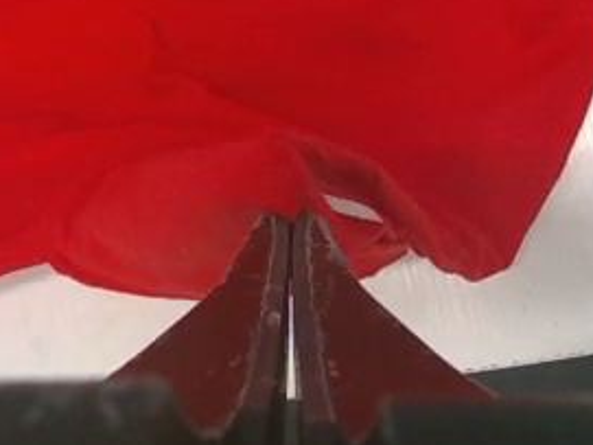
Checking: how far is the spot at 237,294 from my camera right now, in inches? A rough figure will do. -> ~4 in
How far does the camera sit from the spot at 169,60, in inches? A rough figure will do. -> ~15 in
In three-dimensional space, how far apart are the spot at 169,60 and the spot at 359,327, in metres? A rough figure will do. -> ~0.31 m
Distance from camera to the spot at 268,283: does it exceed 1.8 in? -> yes
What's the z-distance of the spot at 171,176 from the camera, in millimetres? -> ~385 mm
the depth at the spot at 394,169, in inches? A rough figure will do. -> ~14 in
